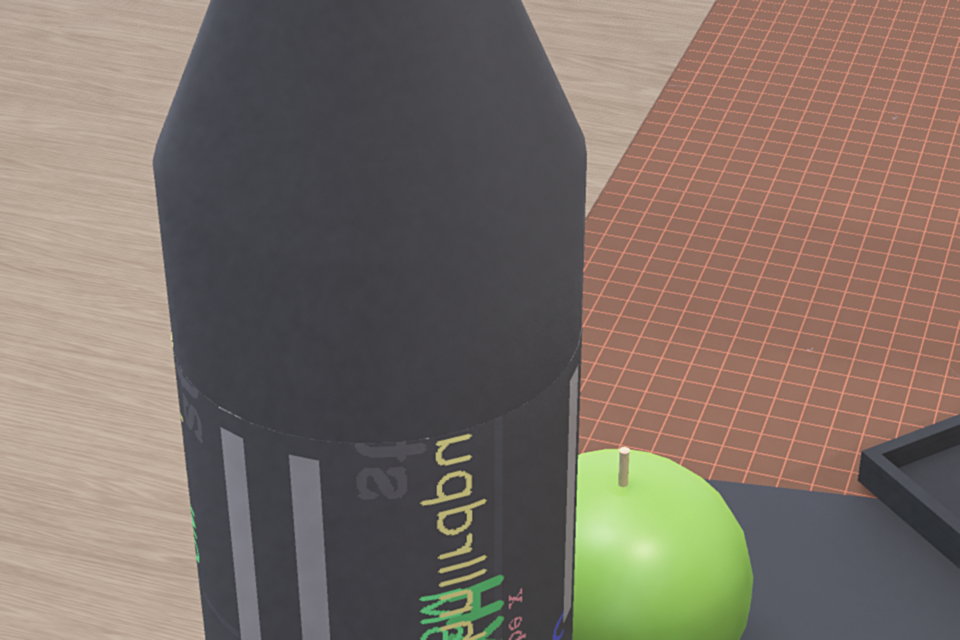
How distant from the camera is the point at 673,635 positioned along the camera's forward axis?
445mm

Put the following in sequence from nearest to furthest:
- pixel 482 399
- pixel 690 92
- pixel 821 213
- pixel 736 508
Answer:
pixel 482 399, pixel 736 508, pixel 821 213, pixel 690 92

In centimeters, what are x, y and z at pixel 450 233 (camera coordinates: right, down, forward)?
(-0.5, -1.4, 30.6)

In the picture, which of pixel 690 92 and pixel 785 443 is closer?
pixel 785 443

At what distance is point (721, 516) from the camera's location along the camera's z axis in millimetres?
461

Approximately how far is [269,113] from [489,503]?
8.2 centimetres

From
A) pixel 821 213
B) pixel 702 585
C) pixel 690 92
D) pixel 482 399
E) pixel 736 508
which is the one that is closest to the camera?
pixel 482 399

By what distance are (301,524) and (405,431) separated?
1.13 inches

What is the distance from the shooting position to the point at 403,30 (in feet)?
0.981

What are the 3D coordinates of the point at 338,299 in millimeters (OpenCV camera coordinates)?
(-23, -3, 309)

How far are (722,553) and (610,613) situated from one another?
32mm

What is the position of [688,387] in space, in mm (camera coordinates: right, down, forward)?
(65, 21, 598)

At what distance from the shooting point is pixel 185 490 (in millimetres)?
1696

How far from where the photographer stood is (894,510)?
0.543m

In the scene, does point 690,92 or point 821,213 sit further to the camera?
point 690,92

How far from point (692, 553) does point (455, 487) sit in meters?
0.129

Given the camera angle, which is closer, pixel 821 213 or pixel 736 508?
pixel 736 508

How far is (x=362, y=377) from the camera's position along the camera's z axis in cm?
31.7

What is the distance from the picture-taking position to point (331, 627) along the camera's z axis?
0.349 meters

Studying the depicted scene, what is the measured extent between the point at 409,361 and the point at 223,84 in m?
0.054

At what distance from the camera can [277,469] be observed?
33.2cm

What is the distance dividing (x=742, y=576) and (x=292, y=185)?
0.198 m

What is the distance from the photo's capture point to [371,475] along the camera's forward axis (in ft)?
1.077
